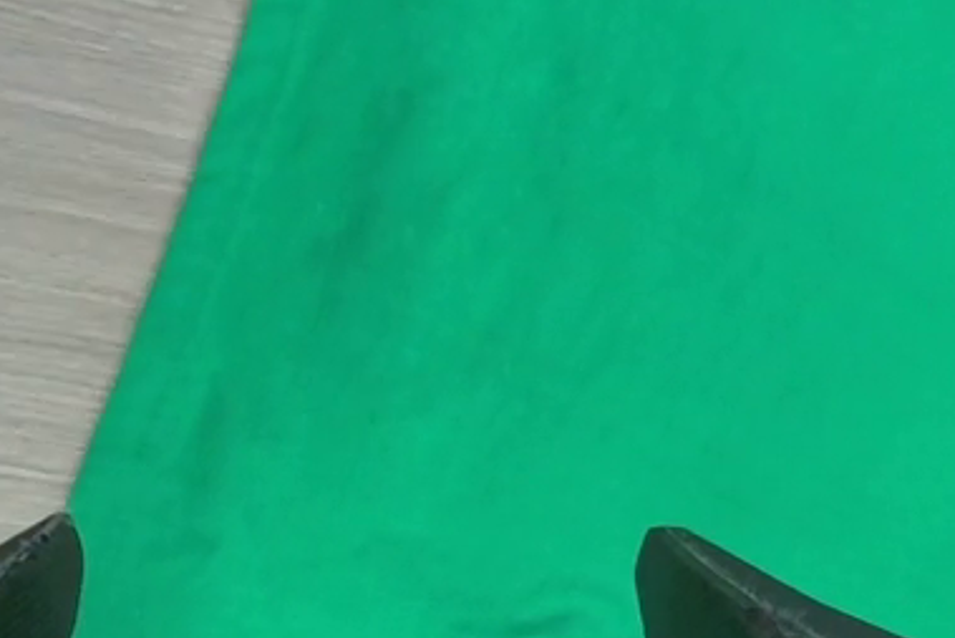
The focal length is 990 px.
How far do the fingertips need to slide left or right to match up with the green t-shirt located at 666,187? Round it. For the green t-shirt located at 666,187: 10 cm right.
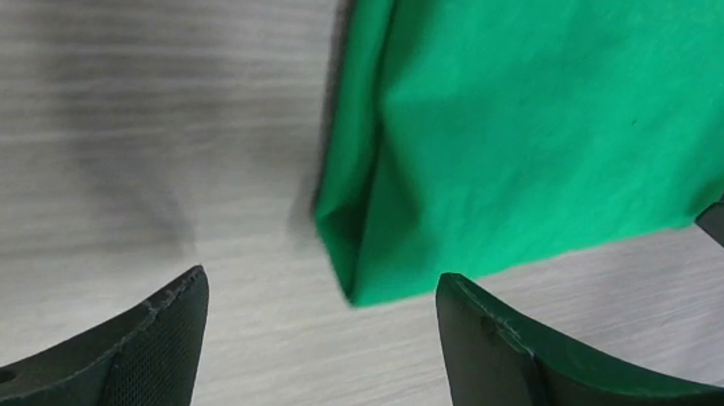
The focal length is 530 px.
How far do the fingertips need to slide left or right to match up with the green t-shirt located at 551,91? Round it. For the green t-shirt located at 551,91: 7 cm right.
